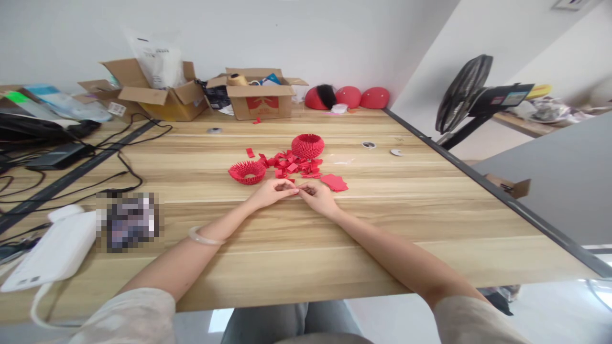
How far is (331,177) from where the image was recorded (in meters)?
0.436

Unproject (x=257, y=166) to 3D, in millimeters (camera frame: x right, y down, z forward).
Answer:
(-118, -31, 417)

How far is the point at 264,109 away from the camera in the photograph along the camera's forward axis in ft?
2.169

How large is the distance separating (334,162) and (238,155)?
320mm

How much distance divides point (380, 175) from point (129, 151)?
0.815 metres

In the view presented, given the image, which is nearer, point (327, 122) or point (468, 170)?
point (468, 170)

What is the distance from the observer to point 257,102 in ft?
2.066

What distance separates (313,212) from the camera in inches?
13.67

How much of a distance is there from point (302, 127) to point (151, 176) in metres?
0.583

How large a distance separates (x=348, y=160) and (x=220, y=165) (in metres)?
0.412

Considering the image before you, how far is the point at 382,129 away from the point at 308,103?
435 mm

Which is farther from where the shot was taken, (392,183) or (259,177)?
(392,183)

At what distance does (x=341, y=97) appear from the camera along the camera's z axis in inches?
32.88

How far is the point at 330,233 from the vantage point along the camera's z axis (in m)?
0.315

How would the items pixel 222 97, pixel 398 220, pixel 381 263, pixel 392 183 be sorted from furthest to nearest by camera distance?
pixel 222 97 → pixel 392 183 → pixel 398 220 → pixel 381 263

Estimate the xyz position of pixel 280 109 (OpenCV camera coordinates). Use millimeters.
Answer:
(-90, -399, 684)

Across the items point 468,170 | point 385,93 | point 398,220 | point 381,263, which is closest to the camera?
point 381,263

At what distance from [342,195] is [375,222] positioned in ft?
0.345

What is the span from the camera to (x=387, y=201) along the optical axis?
0.382 metres

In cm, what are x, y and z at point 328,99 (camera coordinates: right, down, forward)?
(14.8, -52.3, 77.5)

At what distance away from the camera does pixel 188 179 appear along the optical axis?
417 millimetres

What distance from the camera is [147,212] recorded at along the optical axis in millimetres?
345

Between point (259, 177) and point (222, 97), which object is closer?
point (259, 177)
